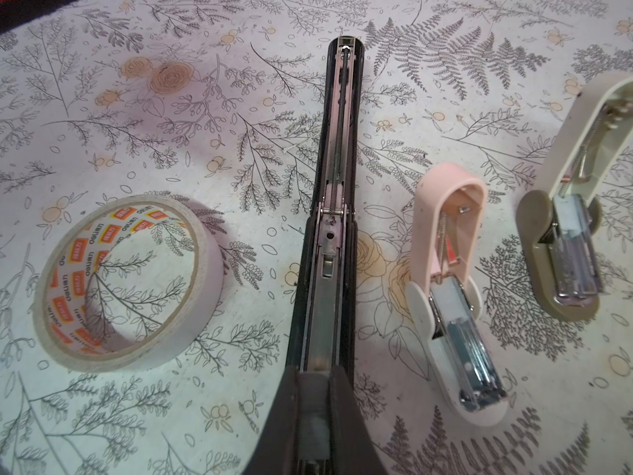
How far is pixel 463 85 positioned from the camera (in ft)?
0.698

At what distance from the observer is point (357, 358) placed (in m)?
0.142

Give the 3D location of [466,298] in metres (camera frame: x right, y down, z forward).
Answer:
(0.072, 0.027, 0.129)

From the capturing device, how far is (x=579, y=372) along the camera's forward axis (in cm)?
13.5

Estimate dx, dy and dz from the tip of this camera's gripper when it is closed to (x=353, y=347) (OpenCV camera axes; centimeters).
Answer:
(2.0, 0.3, 3.8)

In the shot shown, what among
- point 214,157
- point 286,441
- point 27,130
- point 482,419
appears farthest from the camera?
point 27,130

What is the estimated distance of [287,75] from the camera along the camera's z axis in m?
0.228

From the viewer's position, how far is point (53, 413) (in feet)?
0.459

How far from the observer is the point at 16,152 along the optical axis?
0.210 metres

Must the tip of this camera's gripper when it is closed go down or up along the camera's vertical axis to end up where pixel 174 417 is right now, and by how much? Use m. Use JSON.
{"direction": "down", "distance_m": 0.037}

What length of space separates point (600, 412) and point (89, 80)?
16.42 inches

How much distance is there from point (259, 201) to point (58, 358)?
12.6 centimetres

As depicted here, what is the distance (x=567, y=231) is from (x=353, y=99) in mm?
143

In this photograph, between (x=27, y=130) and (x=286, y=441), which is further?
(x=27, y=130)

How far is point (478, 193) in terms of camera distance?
0.098 meters

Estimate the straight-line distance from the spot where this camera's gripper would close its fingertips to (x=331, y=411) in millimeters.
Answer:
22

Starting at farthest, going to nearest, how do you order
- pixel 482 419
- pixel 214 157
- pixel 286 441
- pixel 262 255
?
pixel 214 157
pixel 262 255
pixel 482 419
pixel 286 441

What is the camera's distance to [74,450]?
0.437ft

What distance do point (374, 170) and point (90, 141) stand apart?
22.5 centimetres

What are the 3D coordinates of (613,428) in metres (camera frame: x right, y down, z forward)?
(0.137, 0.082, 0.126)

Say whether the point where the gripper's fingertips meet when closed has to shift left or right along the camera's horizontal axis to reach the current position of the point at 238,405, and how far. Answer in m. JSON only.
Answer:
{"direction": "left", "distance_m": 0.038}

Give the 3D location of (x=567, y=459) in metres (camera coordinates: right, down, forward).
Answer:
(0.113, 0.093, 0.122)

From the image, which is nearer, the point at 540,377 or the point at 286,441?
the point at 286,441

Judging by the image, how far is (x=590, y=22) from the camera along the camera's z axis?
235mm

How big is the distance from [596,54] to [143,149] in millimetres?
378

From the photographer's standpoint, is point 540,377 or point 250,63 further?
point 250,63

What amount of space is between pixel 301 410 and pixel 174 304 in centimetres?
11.0
